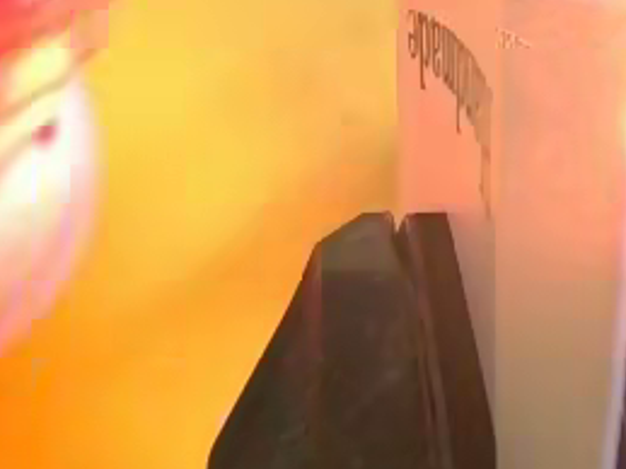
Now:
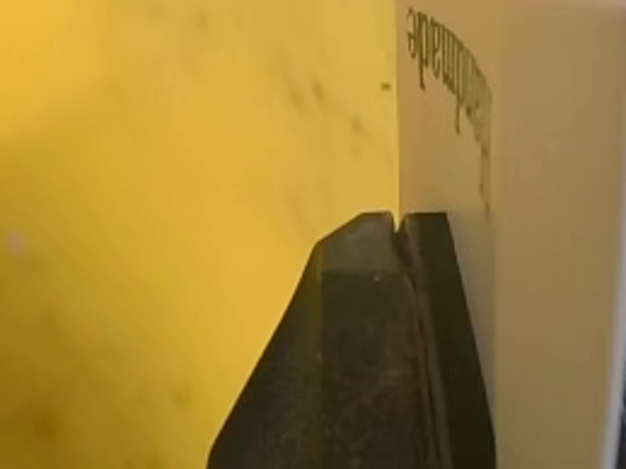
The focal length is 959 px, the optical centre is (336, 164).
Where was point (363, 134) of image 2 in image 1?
hidden
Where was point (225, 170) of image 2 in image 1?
hidden
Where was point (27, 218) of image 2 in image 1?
hidden
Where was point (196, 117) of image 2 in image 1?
hidden
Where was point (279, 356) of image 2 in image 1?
on the gripper
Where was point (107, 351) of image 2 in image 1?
hidden
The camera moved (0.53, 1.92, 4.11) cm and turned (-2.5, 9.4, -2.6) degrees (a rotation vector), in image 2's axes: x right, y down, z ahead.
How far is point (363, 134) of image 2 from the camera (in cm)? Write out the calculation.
Match in image 1: hidden, so can't triangulate
Estimated depth ≈ 26.3 cm
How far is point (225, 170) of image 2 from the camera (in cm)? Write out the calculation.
Match in image 1: hidden, so can't triangulate
Estimated depth ≈ 20.4 cm
